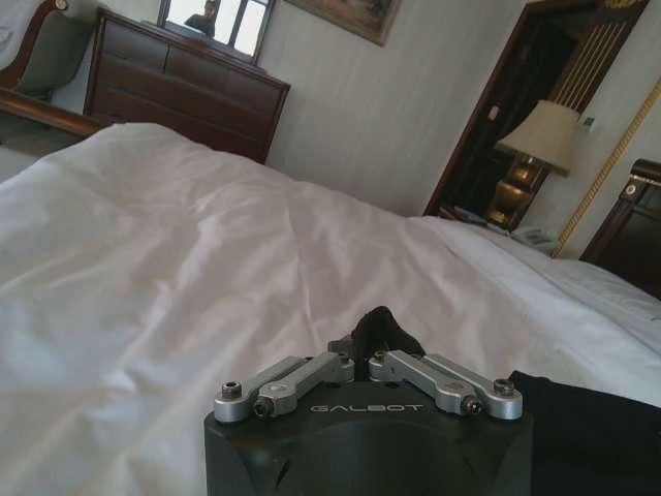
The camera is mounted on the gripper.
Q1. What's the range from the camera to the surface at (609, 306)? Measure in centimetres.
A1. Somewhere near 103.7 cm.

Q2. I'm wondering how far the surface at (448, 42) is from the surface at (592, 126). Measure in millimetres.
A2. The distance is about 1431 mm.

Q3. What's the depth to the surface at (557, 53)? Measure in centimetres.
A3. Approximately 288.3 cm.

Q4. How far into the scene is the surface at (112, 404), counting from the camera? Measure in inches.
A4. 14.0 in or so.

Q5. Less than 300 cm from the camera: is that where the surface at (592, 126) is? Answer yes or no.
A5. Yes.

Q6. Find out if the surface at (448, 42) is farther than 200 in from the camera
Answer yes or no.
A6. No.

